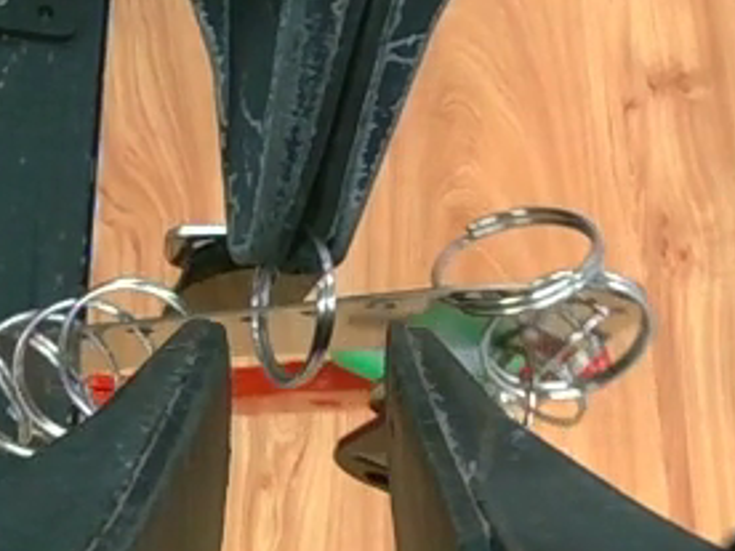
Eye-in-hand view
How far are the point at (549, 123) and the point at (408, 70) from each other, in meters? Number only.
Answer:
0.419
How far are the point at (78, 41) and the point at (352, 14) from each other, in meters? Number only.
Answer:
0.366
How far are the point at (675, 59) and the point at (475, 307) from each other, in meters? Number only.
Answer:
0.462
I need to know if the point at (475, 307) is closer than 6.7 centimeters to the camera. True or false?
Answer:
False.
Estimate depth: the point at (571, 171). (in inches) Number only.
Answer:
21.4
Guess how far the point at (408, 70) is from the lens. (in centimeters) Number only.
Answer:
13.9
